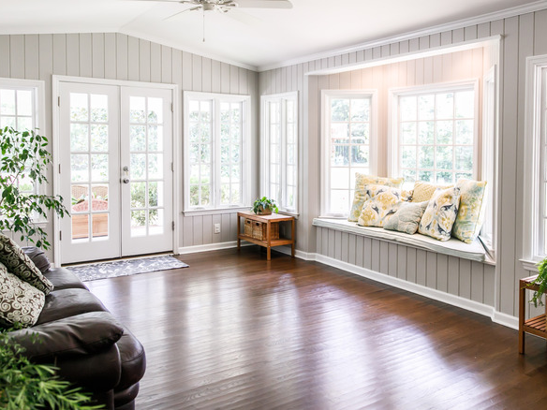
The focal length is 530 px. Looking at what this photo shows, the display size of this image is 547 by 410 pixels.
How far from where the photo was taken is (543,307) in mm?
3720

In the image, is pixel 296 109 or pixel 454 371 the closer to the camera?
pixel 454 371

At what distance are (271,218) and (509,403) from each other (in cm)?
403

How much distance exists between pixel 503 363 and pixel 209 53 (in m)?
5.08

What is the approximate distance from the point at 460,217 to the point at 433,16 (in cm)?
178

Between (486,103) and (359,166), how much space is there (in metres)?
1.72

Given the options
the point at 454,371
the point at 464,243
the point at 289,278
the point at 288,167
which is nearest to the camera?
the point at 454,371

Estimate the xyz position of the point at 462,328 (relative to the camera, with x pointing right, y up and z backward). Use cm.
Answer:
(142, -93, -395)

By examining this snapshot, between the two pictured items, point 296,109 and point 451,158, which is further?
point 296,109

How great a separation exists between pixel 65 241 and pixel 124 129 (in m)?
1.43

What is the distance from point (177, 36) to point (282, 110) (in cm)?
155

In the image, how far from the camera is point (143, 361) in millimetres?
2465

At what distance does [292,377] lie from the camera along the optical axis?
3.12 m

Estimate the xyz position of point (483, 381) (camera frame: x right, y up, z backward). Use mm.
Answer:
(1216, -1021, -3025)

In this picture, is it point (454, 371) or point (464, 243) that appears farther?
point (464, 243)

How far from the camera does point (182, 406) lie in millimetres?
2783

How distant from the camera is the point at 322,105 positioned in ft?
20.4

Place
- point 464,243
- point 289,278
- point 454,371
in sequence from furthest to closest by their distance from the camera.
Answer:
point 289,278
point 464,243
point 454,371

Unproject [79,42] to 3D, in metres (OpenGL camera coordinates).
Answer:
(-2.13, 1.78, -5.91)

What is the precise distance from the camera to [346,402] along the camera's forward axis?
9.14 feet

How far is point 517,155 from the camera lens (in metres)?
3.87

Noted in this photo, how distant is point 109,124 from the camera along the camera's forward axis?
616 centimetres

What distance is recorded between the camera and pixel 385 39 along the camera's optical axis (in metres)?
5.15
